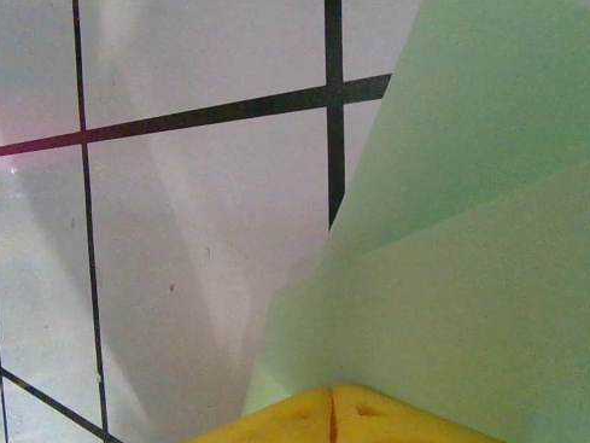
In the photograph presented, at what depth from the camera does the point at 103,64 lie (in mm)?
143

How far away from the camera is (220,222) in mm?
113

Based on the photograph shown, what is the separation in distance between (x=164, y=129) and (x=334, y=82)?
0.055m

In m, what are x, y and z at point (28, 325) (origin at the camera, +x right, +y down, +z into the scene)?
(-0.110, 0.043, 0.201)

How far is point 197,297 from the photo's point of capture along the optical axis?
0.122m

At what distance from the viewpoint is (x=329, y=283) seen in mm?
92

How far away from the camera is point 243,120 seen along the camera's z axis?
10.6cm

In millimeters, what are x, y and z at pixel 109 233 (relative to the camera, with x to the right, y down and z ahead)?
(-57, 4, 149)

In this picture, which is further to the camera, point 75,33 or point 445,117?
point 75,33

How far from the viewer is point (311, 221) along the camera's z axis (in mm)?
95

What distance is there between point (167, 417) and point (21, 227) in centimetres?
10.9

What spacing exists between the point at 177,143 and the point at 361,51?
57 millimetres

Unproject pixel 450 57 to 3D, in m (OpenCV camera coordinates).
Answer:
(0.024, -0.026, 0.073)

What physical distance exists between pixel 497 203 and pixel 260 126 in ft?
0.174

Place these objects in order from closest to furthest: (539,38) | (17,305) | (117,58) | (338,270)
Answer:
(539,38) → (338,270) → (117,58) → (17,305)

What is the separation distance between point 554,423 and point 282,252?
5.8 cm

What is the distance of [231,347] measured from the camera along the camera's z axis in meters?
0.114

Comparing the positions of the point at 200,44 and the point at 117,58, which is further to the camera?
the point at 117,58

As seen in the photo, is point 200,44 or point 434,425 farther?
point 200,44

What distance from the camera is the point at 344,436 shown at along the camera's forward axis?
0.225ft

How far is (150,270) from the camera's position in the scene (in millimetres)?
135

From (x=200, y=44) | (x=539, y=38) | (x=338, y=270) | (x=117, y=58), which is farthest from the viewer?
(x=117, y=58)

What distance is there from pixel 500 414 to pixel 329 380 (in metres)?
0.034
